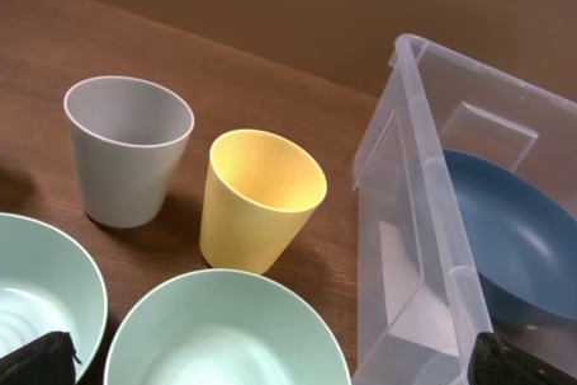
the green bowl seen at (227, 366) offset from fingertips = left: 2.7 centimeters, down: 11.9 centimeters, forward: 10.6 centimeters
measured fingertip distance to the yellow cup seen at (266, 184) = 21.2 centimeters
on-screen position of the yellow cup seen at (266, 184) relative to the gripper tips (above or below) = above
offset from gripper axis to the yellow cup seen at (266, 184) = left: 0.6 centimeters, down: 4.6 centimeters
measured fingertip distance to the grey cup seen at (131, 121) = 24.3 centimeters
